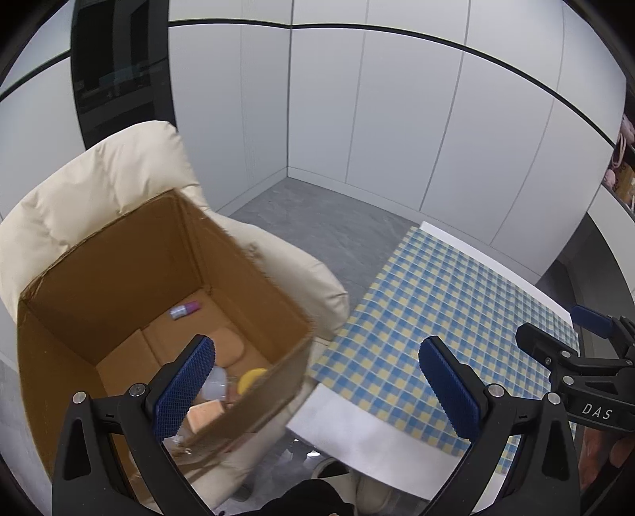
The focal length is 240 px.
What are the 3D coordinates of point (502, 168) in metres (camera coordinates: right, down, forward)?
(0.897, -0.477, 0.839)

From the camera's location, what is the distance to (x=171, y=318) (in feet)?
1.236

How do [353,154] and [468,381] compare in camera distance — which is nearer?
[468,381]

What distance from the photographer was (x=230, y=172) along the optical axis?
1129 millimetres

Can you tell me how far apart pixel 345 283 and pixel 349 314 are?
2.133ft

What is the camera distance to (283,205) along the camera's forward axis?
1362 mm

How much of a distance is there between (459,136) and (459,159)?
4.63 inches

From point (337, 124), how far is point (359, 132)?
13.5 cm

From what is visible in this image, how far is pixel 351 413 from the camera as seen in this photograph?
0.275m

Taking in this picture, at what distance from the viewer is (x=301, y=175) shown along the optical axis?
1.533 metres

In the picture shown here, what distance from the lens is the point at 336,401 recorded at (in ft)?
0.935

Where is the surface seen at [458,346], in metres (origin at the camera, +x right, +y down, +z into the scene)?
(0.240, 0.131, 0.342)

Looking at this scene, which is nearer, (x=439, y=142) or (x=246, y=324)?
(x=246, y=324)

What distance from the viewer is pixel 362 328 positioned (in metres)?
0.360

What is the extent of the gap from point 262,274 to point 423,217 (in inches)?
50.84

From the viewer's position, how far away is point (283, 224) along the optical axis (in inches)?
48.98

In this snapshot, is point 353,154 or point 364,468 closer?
point 364,468
